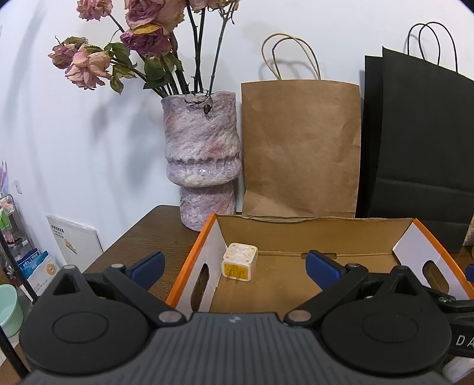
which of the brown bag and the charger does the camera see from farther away the brown bag
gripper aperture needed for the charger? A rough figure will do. roughly 4 cm
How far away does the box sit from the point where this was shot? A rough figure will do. roughly 23 cm
